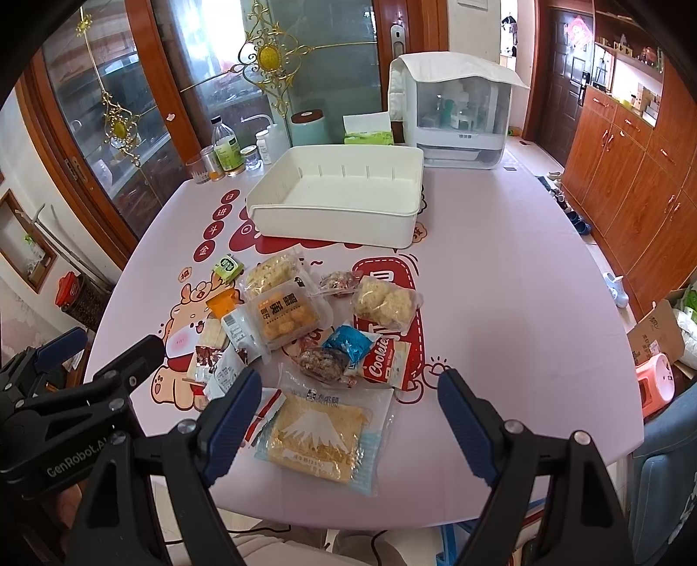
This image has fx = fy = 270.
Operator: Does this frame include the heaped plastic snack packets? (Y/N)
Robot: Y
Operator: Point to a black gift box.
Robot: no black gift box in view
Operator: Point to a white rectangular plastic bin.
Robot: column 336, row 227
